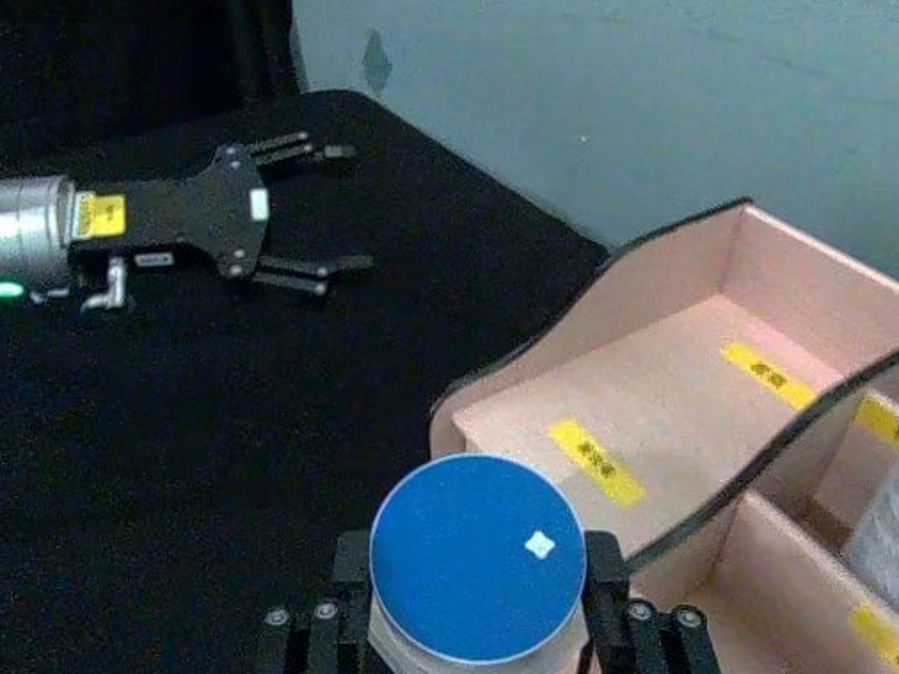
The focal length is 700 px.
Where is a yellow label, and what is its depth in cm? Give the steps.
Position in the image: (569, 434)
Opposite edges: (558, 423), (637, 502)
Size in the image = √((637 - 558)² + (502 - 423)²) = 112 px
Actual size ≈ 4.9 cm
Depth = focal length × actual size / size in the image = 700 × 4.9 / 112 = 30.6 cm
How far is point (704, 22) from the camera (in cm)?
42.0
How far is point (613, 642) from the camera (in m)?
0.13
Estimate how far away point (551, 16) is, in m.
0.53
